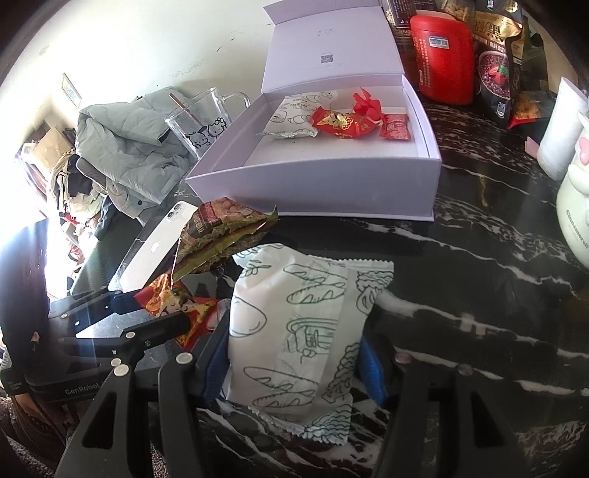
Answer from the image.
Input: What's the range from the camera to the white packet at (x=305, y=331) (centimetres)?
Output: 8.9
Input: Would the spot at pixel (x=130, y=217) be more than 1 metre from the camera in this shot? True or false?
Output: false
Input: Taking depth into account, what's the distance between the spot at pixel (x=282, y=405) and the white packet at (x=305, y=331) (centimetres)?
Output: 3.4
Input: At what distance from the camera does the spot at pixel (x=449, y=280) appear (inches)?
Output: 5.0
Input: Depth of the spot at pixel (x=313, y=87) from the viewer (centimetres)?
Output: 26.8
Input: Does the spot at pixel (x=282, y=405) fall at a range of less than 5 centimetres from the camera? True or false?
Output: false
